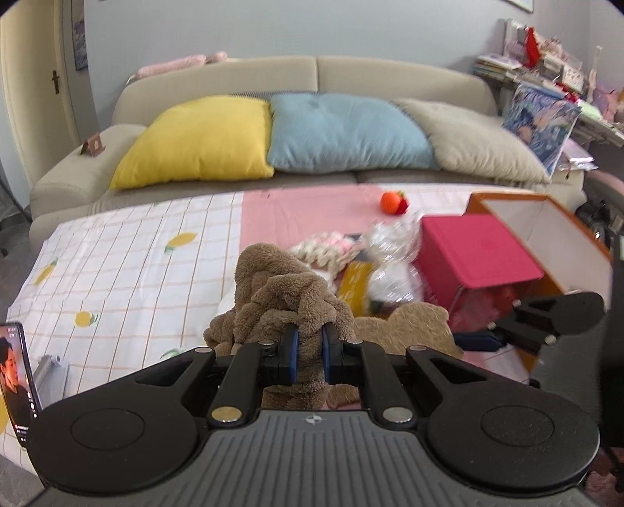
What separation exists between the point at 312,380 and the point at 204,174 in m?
0.590

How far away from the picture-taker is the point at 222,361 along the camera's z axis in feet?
0.300

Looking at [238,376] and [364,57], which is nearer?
[238,376]

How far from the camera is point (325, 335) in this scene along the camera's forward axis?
0.414 feet

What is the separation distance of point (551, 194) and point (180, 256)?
1131 millimetres

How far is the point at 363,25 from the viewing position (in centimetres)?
107.1

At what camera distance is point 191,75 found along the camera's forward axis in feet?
3.396

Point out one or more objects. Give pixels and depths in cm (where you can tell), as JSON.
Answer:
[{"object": "small orange toy", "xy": [394, 203], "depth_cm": 51.3}, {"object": "orange-edged box", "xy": [546, 230], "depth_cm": 41.7}, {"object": "phone", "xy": [16, 374]}, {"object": "brown plush toy", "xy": [281, 296], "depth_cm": 16.0}]

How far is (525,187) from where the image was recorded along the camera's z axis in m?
0.692

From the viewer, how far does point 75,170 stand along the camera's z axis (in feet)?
2.121

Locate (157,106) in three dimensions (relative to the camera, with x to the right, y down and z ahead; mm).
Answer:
(-700, -691, 1033)

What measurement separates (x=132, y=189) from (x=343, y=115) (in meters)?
0.577

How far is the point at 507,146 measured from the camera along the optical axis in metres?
0.653

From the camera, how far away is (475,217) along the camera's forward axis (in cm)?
31.7

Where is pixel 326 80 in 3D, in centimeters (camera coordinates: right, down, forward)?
(5.5, -78.8, 109.9)

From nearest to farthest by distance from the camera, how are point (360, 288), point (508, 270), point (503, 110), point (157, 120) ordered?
point (508, 270) → point (360, 288) → point (157, 120) → point (503, 110)

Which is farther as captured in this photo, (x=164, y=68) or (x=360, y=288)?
(x=164, y=68)

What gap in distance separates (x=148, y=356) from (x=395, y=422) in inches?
13.33
